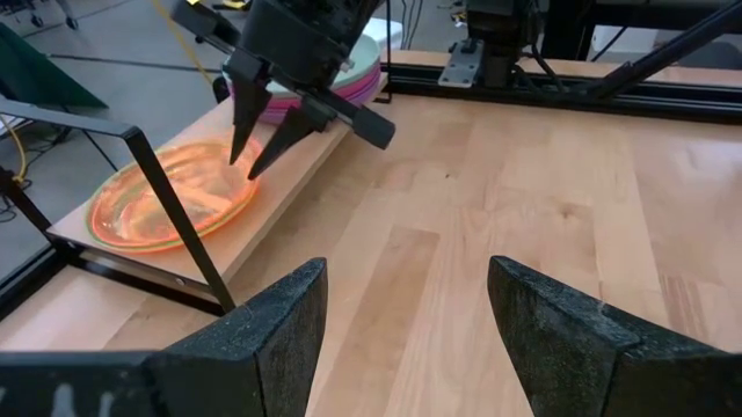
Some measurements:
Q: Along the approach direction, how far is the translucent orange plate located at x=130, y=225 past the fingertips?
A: 21.4 cm
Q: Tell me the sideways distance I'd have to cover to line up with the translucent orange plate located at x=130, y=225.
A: Left by 23.0 cm
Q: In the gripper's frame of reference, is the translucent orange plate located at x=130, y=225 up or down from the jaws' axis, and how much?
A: Down by 7.0 cm
